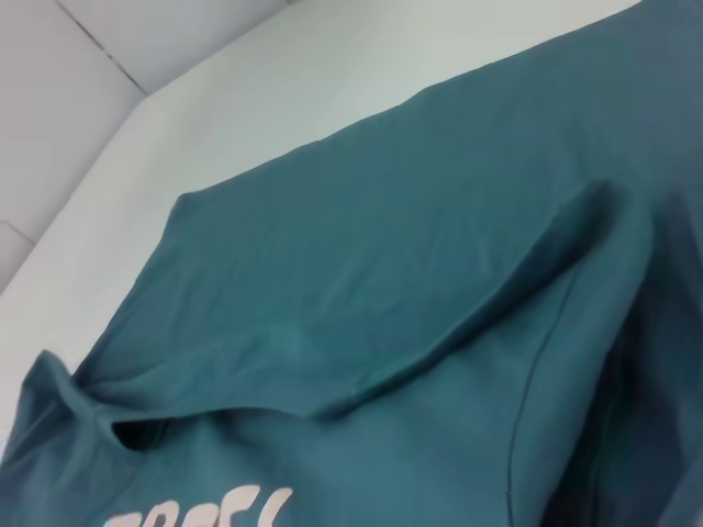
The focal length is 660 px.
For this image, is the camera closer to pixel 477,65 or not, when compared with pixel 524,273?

nope

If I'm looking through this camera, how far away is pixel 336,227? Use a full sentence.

From where the picture was taken, pixel 336,227 is about 49.0 cm away.

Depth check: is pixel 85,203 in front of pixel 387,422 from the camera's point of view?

nope

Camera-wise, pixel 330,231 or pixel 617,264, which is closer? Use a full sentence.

Of pixel 330,231 and pixel 617,264, the lower depth value goes to pixel 617,264.

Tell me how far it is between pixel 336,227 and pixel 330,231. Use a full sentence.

The estimated distance from pixel 330,231 to pixel 336,227 is 0.6 cm.

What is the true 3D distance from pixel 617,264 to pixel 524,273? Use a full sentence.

distance from pixel 617,264 to pixel 524,273 is roughly 4.6 cm

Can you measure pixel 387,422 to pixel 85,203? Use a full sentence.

The distance of pixel 387,422 from pixel 85,203 is about 81.5 cm.

